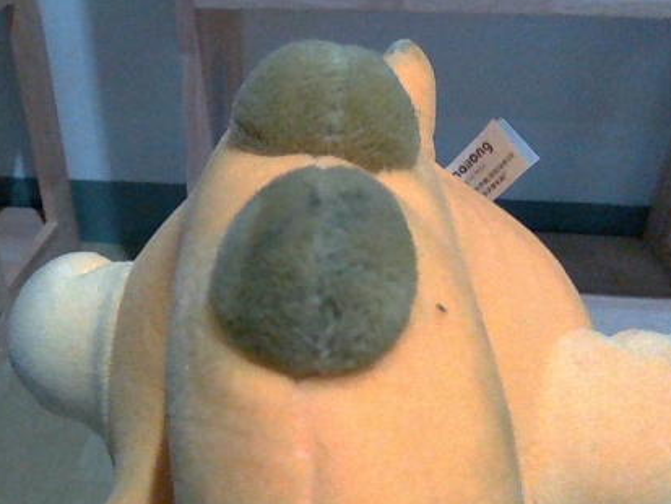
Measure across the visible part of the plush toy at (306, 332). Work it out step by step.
Physical span: about 14.3 cm
Endpoints: (12, 332), (650, 332)
Span in the image = 650 - 12 = 638 px
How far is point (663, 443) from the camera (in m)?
0.117
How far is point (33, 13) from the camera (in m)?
0.871
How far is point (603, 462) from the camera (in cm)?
11.7
